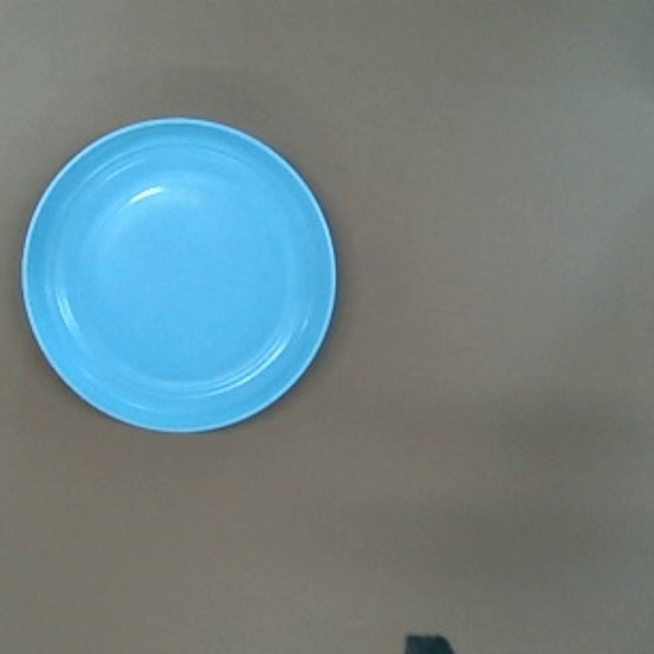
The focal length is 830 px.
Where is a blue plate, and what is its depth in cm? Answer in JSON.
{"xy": [178, 255], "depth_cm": 54.3}
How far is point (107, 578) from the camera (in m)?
0.590
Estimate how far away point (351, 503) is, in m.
0.575
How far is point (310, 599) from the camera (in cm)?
58.9
